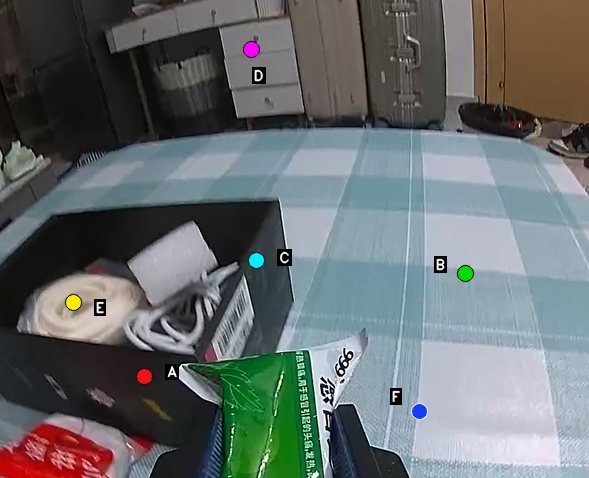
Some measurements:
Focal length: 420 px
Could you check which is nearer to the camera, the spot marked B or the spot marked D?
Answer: The spot marked B.
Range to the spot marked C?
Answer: 19.4 cm.
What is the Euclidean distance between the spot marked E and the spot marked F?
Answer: 19.5 cm.
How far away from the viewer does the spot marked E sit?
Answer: 20.9 cm.
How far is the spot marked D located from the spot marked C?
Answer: 187.6 cm.
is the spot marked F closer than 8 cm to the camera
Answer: No.
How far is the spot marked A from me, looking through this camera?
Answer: 15.1 cm.
